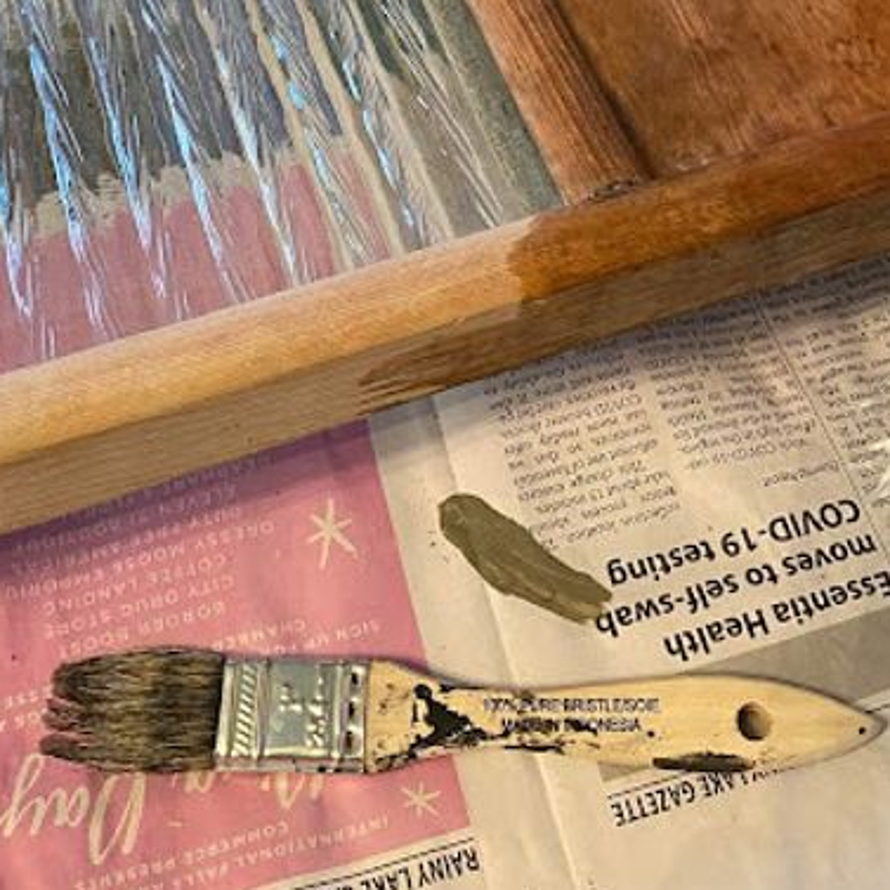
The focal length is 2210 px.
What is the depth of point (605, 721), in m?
0.550
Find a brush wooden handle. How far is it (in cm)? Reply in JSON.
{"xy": [612, 723], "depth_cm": 54.9}
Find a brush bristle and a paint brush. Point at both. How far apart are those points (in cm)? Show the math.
Brush bristle: at (138, 709), depth ≈ 55.4 cm
Paint brush: at (419, 718), depth ≈ 55.2 cm
Difference in the image plane ≈ 7.1 cm
Depth difference = 55.4 - 55.2 = 0.2 cm
Straight-line distance = √(difference in the image plane² + depth difference²) = √(7.1² + 0.2²) = 7.1 cm
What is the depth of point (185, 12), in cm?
61.4
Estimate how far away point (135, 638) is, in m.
0.568
